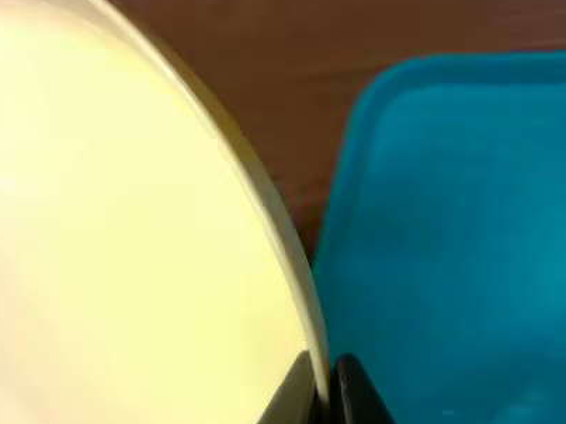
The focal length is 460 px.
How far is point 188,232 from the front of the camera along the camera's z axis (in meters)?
0.100

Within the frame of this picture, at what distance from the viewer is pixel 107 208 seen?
0.108 metres

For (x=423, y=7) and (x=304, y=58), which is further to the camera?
(x=304, y=58)

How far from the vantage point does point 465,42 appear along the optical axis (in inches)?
11.91

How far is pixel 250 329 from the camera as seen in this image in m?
0.100

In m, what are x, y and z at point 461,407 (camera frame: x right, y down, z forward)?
(0.100, 0.110, 0.246)

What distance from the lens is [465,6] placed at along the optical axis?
30.8 cm

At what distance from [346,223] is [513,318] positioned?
0.397 ft

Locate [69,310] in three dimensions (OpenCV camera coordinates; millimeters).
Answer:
(-56, 26, 126)

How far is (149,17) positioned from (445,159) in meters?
0.393

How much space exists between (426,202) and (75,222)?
0.223 m

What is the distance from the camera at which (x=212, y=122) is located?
0.081 metres

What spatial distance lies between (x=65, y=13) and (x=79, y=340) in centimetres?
8.2

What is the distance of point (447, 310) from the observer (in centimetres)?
26.3

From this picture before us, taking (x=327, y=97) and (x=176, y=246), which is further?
(x=327, y=97)

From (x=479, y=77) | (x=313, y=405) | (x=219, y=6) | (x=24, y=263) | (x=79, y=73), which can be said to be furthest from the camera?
(x=219, y=6)

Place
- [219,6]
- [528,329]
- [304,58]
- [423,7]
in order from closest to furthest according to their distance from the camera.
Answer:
[528,329]
[423,7]
[304,58]
[219,6]

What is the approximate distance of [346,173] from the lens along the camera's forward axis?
314 millimetres

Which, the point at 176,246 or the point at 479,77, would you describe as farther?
the point at 479,77

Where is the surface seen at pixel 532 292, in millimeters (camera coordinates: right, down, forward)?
(138, 45, 239)

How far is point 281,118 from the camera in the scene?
14.88 inches

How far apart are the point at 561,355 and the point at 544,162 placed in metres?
0.108

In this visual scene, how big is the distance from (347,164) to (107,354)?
0.727 feet
